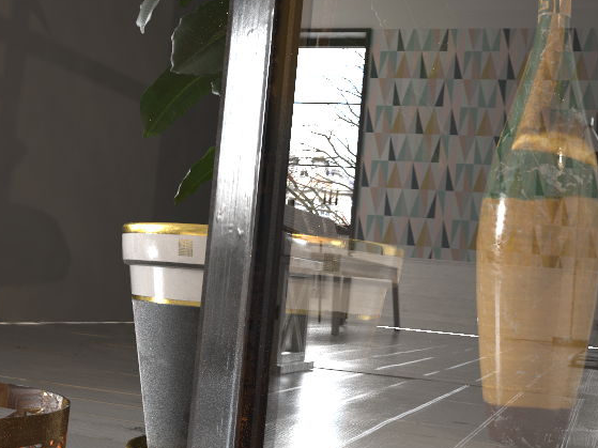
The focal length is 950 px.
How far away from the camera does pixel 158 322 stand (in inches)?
42.6

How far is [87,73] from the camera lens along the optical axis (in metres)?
4.19

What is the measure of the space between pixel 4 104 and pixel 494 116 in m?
3.52

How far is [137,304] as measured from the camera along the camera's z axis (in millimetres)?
1126

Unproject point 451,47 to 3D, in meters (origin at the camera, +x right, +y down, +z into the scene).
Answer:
(0.07, -0.08, 0.42)

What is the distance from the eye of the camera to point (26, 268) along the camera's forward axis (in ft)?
12.7

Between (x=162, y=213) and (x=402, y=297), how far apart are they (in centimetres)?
455

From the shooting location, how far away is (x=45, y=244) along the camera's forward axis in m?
3.97

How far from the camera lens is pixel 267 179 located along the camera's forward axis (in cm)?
58

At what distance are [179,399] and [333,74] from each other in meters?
0.64

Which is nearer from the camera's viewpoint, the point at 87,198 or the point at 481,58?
the point at 481,58

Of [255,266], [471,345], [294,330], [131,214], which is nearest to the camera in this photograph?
[471,345]

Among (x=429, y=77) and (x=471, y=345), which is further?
(x=429, y=77)

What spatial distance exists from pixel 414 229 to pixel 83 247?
3953 millimetres

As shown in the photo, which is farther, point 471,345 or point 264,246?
point 264,246

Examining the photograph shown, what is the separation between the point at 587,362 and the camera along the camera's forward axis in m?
0.32

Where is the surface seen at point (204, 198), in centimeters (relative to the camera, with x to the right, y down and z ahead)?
(-54, -15, 539)

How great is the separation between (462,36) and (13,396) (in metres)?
0.24

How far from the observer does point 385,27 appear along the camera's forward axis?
0.47 m

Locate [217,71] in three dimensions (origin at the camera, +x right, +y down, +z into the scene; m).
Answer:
(-0.09, -0.17, 1.06)

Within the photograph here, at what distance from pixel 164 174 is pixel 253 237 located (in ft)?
14.4

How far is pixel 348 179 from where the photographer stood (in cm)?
49

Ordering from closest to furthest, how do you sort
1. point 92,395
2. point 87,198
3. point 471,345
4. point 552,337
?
1. point 552,337
2. point 471,345
3. point 92,395
4. point 87,198
